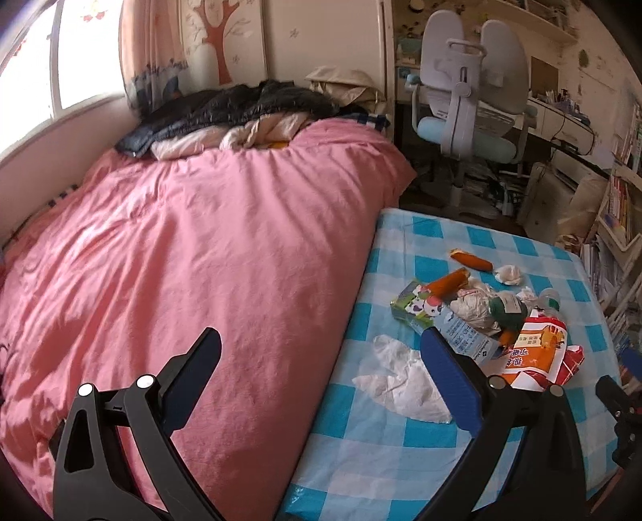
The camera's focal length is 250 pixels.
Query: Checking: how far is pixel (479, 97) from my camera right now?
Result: 45.2 cm
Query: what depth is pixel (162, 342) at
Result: 23.9 cm
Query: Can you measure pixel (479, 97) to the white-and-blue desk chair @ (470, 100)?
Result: 3.1 cm
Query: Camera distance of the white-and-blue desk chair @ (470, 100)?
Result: 47.0 cm
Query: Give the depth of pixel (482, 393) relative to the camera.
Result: 6.0 cm
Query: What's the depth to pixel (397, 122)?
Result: 103.9 cm
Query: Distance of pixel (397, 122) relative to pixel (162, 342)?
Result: 125.2 cm
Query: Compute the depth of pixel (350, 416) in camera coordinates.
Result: 21.9 cm
